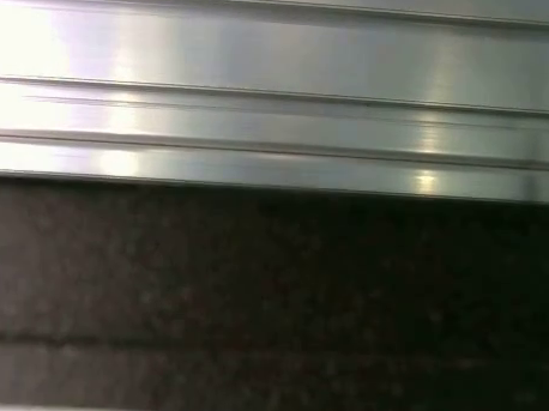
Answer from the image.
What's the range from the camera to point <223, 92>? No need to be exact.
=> Around 21 cm.
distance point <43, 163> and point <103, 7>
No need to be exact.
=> Around 7 cm.
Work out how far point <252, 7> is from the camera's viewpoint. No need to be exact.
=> Around 21 cm.
